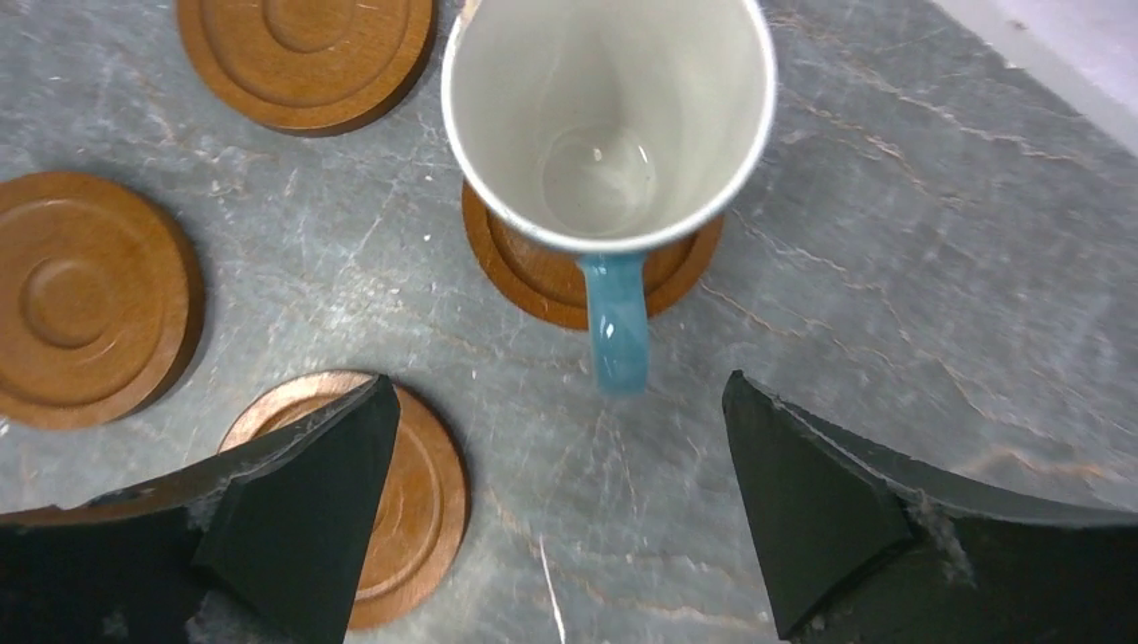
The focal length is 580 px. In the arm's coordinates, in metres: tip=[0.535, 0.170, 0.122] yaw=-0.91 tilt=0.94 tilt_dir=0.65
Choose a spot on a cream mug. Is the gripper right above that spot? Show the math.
Cream mug: at (579, 184)
Where the gripper would land: (557, 374)
Gap right in the picture ≈ 0.008 m
Gap up in the picture ≈ 0.077 m
Picture right, in the arm's axes = (cos(yaw), sin(yaw)) = (cos(-0.91), sin(-0.91)) = (0.614, -0.790)
Picture up, in the arm's axes = (-sin(yaw), cos(yaw)) = (0.790, 0.614)
Move = gap right · picture right + gap up · picture up = 0.008 · (0.614, -0.790) + 0.077 · (0.790, 0.614) = (0.066, 0.041) m
Goal = tip + move = (0.535, 0.170) + (0.066, 0.041) = (0.601, 0.211) m
Distance to move = √(0.066² + 0.041²) = 0.078 m
Lined up (within 0.02 m)? 0.078 ≥ 0.02, so no
